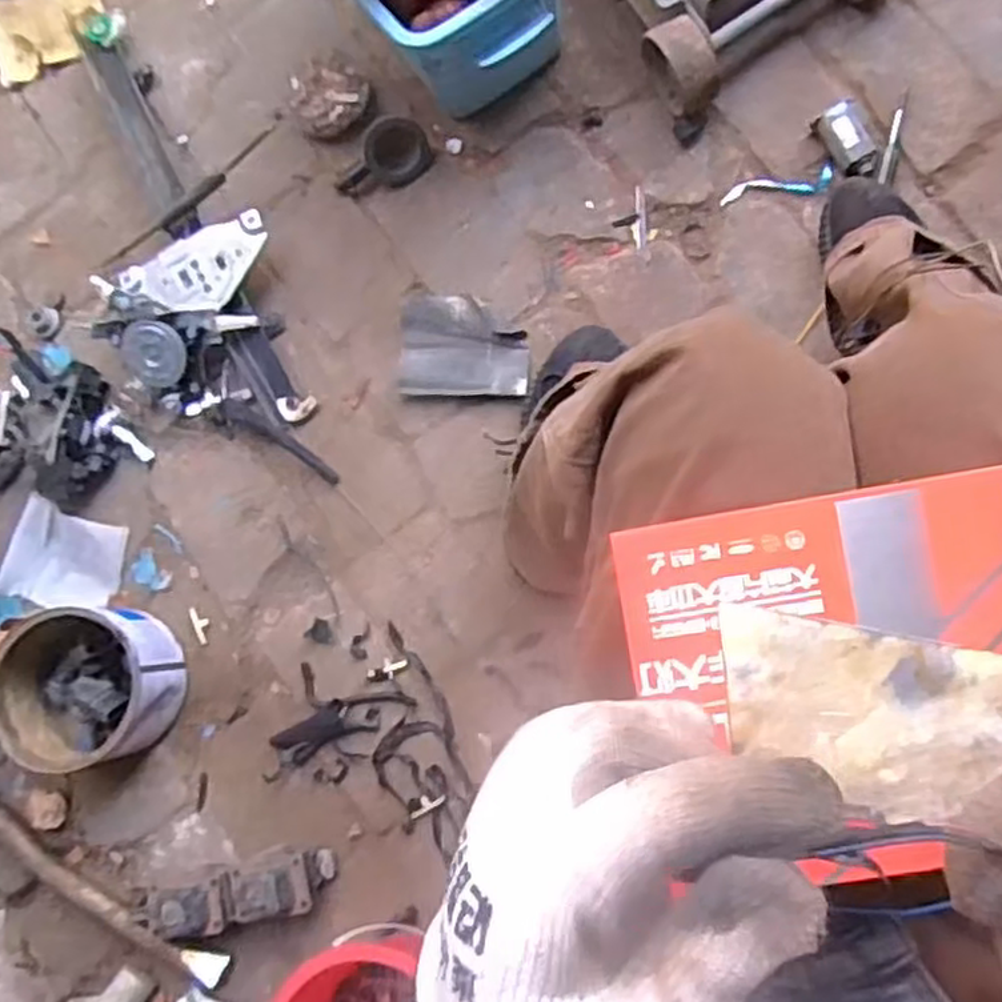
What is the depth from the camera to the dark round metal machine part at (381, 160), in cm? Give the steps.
Opposite edges: (336, 190), (423, 128)
Physical span across the view ≈ 11.2 cm
Apparent span = √((423 − 336)² + (190 − 128)²) = 107 px
Focal length ≈ 880 px
Distance from the camera = focal length × physical span ÷ apparent span = 880 × 11.2 ÷ 107 = 92.1 cm
